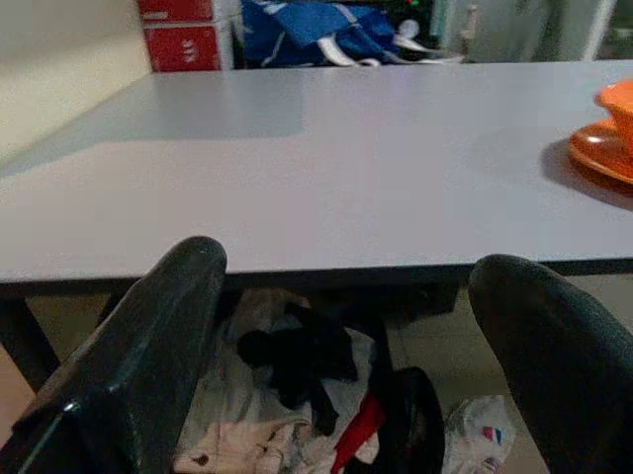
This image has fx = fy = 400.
1. Which is more close to camera, pixel (339, 438) or pixel (256, 19)?
Pixel (339, 438)
2. nearer the camera? pixel (342, 345) or pixel (210, 296)
Pixel (210, 296)
3. How far does pixel (342, 345) sit from pixel (179, 64)?
68.2 cm
4. Say how far pixel (291, 433) is from pixel (339, 438).
9.2 cm
5. Camera-wise, pixel (179, 64) or pixel (291, 433), which is closer?
Pixel (291, 433)
